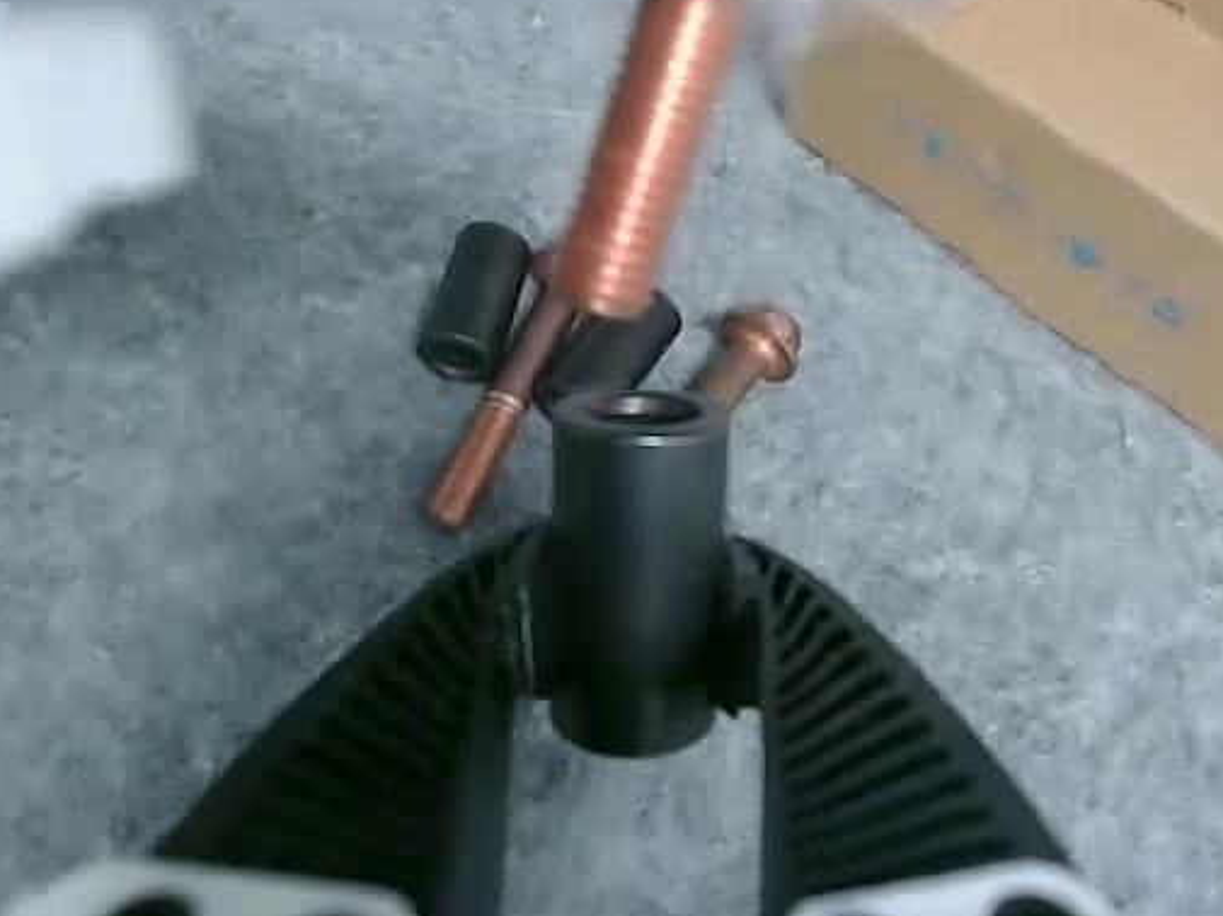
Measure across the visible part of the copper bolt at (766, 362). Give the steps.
Physical size ~ 1.6 cm
Endpoints: (725, 346), (790, 372)
Size in pixels = sqrt((790 - 725)**2 + (372 - 346)**2) = 70 px
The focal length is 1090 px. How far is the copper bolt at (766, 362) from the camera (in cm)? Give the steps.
Distance from the camera = focal length * physical size / size in pixels = 1090 * 1.6 / 70 = 24.9 cm
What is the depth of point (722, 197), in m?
0.29
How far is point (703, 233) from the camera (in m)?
0.28
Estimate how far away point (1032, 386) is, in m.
0.26
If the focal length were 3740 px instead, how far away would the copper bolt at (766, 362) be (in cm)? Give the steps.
Distance from the camera = focal length * physical size / size in pixels = 3740 * 1.6 / 70 = 85.5 cm
